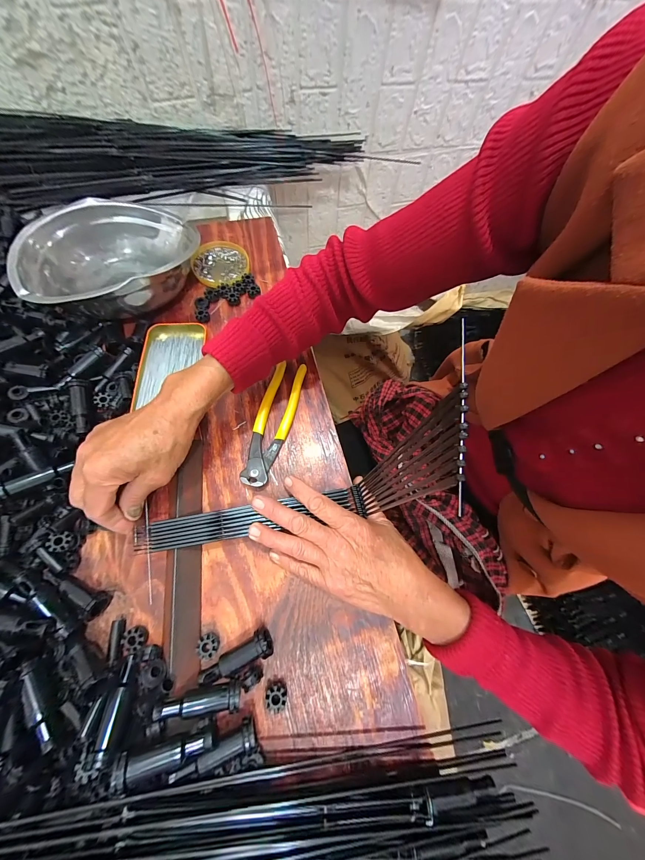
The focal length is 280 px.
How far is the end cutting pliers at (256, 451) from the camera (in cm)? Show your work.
Edges: (286, 363), (247, 487)
Physical size parallel to the image plane: about 15.6 cm
Apparent size = sqrt((286 - 247)^2 + (487 - 363)^2) = 130 px
Depth = focal length * physical size / apparent size = 280 * 15.6 / 130 = 33.6 cm
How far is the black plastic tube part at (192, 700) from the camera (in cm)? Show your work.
Edges: (154, 709), (241, 695)
Physical size parallel to the image plane: about 7.3 cm
Apparent size = sqrt((241 - 154)^2 + (709 - 695)^2) = 88 px
Depth = focal length * physical size / apparent size = 280 * 7.3 / 88 = 23.2 cm
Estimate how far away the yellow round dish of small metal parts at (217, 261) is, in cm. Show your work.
Edges: (191, 264), (250, 264)
Physical size parallel to the image plane: about 9.0 cm
Apparent size = 250 - 191 = 59 px
Depth = focal length * physical size / apparent size = 280 * 9.0 / 59 = 42.7 cm
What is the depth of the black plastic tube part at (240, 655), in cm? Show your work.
Edges: (200, 683), (270, 633)
Physical size parallel to the image plane: about 7.7 cm
Apparent size = sqrt((270 - 200)^2 + (683 - 633)^2) = 86 px
Depth = focal length * physical size / apparent size = 280 * 7.7 / 86 = 25.1 cm
